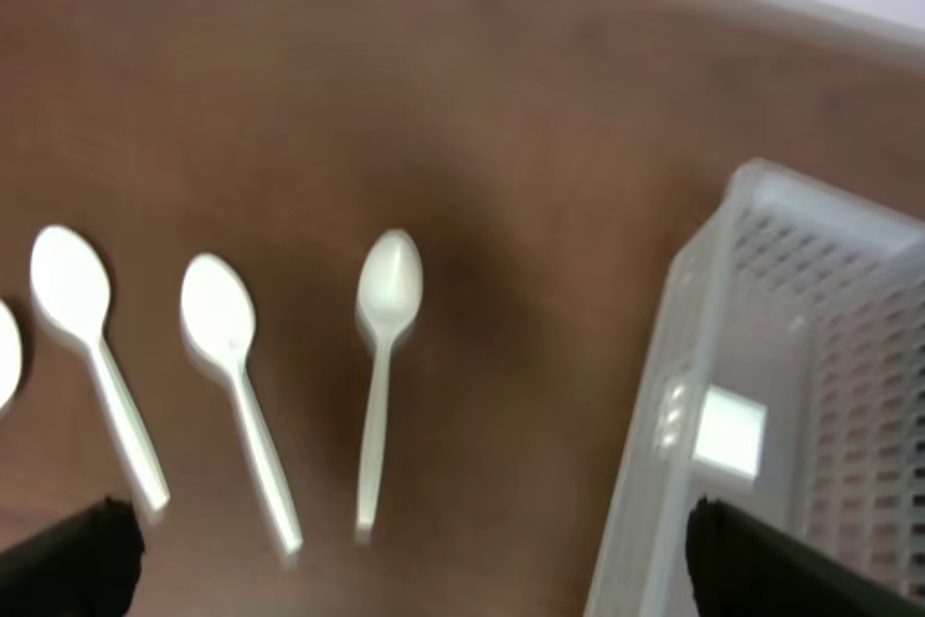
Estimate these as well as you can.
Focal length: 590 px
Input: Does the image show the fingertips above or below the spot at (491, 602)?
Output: above
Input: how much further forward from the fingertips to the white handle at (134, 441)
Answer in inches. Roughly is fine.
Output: 7
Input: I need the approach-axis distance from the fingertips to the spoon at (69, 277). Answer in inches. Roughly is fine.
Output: 9
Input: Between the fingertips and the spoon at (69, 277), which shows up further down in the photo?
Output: the fingertips
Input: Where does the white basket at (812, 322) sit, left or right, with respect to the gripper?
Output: right
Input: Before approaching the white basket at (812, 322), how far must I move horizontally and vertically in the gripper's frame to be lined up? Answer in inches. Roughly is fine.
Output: right: 10, then down: 4
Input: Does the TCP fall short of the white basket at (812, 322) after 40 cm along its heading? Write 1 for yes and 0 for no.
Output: 0
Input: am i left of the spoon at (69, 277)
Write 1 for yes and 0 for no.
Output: 0
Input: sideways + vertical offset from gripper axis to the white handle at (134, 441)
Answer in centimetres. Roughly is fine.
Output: left: 15, then down: 12
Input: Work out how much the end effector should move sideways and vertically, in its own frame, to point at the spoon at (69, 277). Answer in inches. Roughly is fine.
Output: left: 8, then down: 2
